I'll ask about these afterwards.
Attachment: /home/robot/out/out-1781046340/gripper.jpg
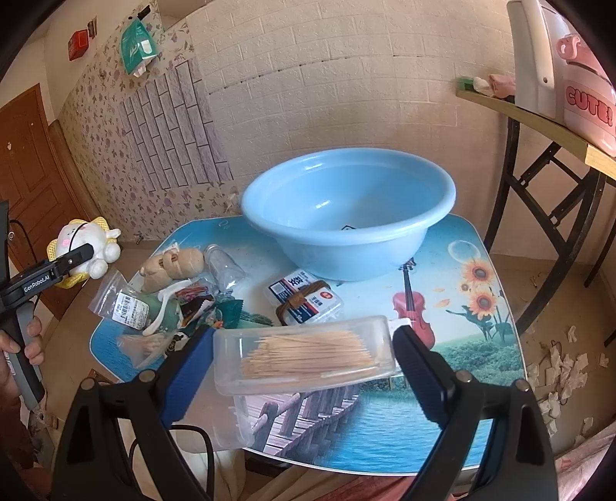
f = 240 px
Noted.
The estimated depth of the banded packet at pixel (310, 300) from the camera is 21.8 cm.
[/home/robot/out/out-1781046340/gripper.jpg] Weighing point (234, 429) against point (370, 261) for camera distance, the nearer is point (234, 429).
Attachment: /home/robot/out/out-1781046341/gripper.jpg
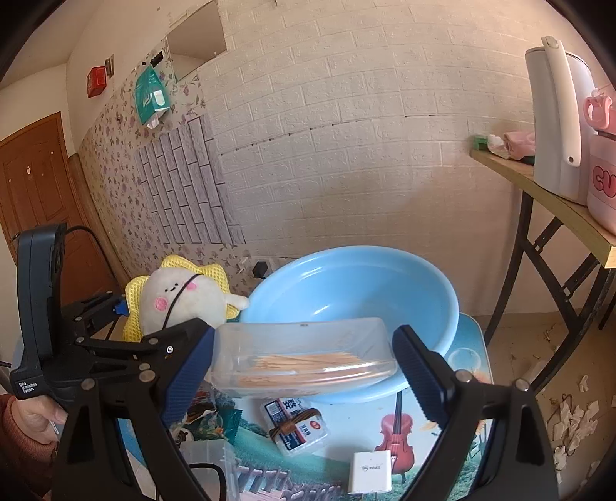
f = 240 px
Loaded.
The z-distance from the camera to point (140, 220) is 124.6 cm.
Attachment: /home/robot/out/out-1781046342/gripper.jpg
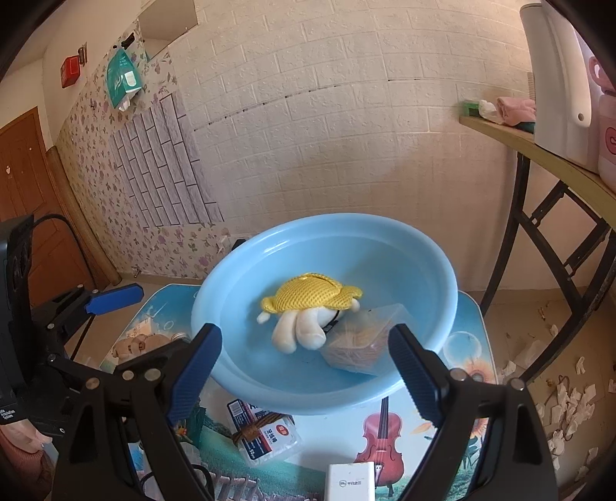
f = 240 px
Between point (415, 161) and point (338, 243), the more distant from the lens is point (415, 161).
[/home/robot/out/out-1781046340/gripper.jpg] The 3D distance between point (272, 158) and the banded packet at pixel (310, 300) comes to 76.9 cm.
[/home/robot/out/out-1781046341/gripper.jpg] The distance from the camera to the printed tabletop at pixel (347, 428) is 20.9 cm.
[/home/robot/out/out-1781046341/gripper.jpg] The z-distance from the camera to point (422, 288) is 28.7 cm.
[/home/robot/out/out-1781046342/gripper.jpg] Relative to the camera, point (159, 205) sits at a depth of 100.2 cm.
